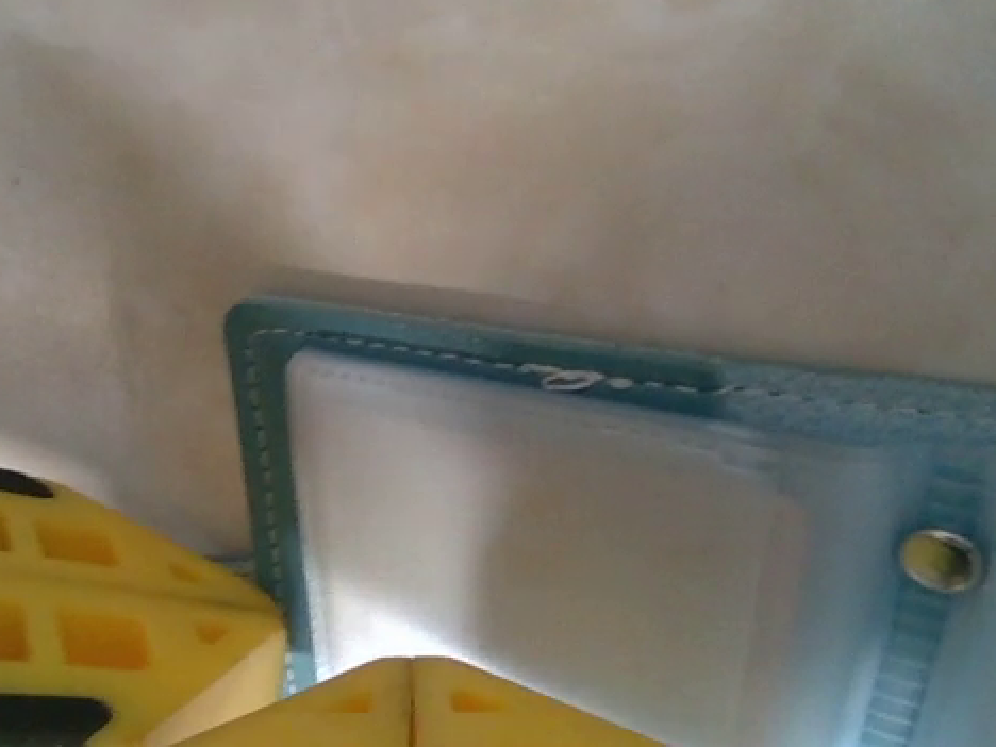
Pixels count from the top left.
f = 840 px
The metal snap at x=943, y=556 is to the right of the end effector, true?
Yes.

